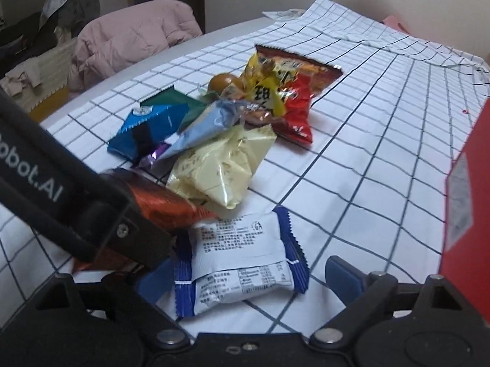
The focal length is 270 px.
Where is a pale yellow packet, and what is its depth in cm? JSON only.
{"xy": [217, 171], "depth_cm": 17.2}
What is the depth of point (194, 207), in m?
0.15
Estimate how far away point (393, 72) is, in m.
0.44
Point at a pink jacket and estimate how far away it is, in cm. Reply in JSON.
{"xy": [119, 38], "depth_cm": 77.6}
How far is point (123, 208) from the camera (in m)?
0.07
